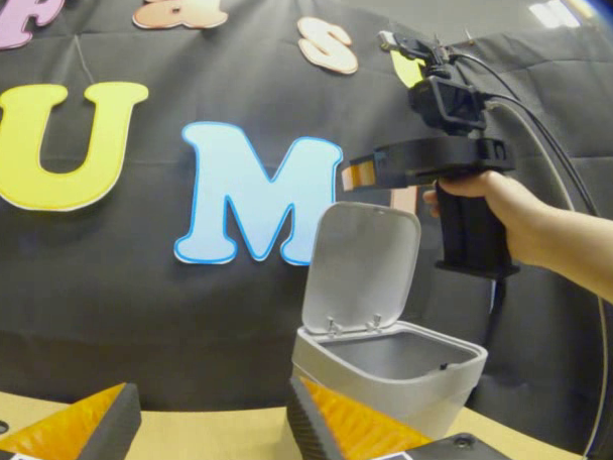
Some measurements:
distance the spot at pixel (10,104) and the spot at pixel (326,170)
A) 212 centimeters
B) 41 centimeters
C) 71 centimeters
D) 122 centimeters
C

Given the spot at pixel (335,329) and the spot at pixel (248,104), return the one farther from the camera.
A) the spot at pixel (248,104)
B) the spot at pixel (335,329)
A

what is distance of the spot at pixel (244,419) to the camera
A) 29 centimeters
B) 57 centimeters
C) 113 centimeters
B

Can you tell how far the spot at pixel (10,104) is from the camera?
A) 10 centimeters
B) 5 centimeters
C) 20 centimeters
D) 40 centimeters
D

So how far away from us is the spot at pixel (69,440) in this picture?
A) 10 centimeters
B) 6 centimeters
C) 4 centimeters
B

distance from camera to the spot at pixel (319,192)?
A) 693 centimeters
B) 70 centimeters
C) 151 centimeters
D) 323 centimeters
B

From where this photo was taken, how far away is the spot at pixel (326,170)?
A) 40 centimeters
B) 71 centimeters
B

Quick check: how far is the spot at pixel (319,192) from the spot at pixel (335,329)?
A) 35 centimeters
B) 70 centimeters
A

